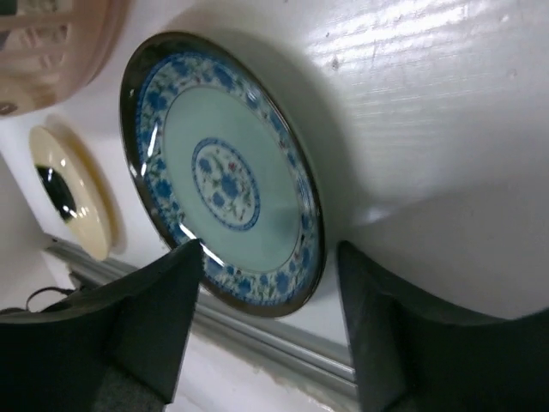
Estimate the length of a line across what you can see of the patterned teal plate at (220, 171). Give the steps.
Real size ≈ 14.4 cm
Opposite edges: (152, 37), (290, 312)
Apparent size = sqrt((290 - 152)^2 + (312 - 37)^2) = 308 px
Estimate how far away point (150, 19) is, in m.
0.167
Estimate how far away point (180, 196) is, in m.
0.218
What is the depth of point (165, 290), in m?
0.102
